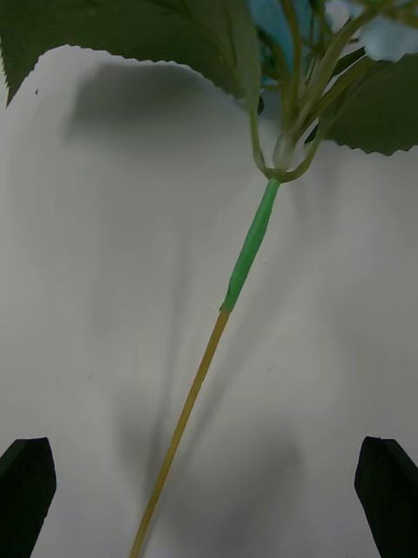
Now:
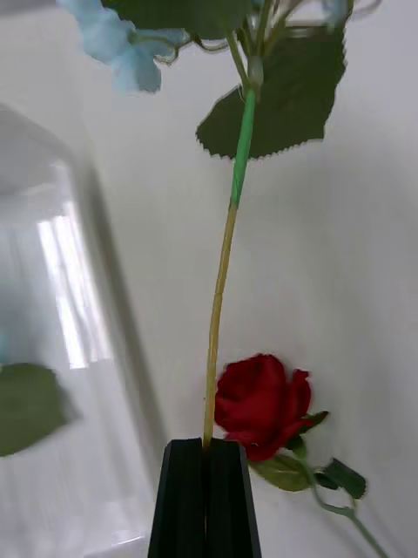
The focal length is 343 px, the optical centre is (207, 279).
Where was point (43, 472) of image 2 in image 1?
out of view
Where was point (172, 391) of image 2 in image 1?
out of view
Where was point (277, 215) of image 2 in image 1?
[346, 374]
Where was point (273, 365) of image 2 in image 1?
out of view
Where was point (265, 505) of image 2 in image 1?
out of view
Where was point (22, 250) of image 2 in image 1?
out of view
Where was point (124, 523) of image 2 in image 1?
out of view
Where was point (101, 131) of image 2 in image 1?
out of view
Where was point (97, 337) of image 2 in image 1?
out of view
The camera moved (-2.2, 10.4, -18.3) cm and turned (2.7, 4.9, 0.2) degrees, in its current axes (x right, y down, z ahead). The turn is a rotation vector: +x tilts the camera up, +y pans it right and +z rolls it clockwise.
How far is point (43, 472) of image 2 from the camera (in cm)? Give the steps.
Match in image 1: out of view, so can't triangulate
Estimated depth ≈ 28.4 cm
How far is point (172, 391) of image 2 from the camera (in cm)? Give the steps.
Match in image 1: out of view, so can't triangulate
Estimated depth ≈ 30.4 cm
